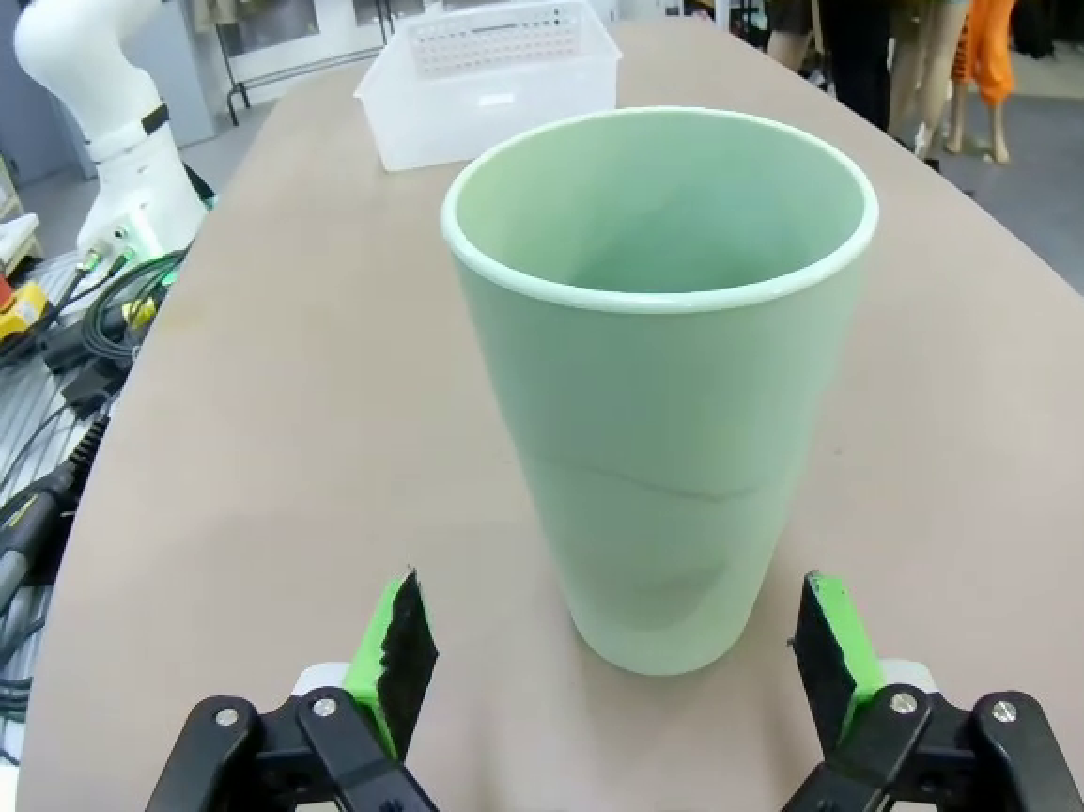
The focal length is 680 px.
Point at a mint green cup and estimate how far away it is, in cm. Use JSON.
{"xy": [662, 258], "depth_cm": 18.0}
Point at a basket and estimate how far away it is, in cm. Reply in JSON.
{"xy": [419, 93], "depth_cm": 47.4}
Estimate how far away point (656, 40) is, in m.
0.79
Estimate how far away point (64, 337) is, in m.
0.59
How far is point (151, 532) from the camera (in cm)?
26.8
